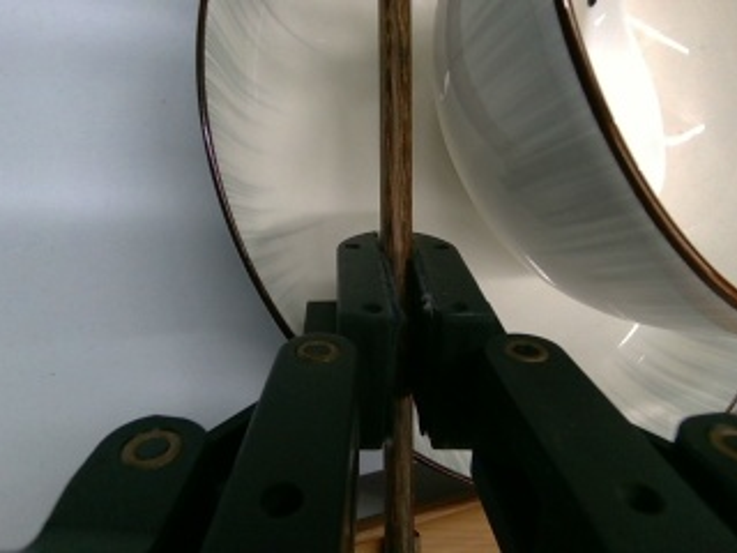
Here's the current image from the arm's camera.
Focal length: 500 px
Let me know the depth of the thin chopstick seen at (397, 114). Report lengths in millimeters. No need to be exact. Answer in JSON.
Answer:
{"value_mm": 99}
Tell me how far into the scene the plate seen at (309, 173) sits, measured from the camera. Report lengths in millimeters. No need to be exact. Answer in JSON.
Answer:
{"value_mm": 117}
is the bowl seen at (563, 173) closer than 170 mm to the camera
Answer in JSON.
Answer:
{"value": true}
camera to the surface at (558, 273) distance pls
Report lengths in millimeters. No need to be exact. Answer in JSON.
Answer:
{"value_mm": 97}
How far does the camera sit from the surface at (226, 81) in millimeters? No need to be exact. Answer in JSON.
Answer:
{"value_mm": 98}
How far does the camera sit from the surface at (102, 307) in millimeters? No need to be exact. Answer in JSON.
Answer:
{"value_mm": 103}
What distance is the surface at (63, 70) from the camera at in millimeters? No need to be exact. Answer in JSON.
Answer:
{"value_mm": 106}
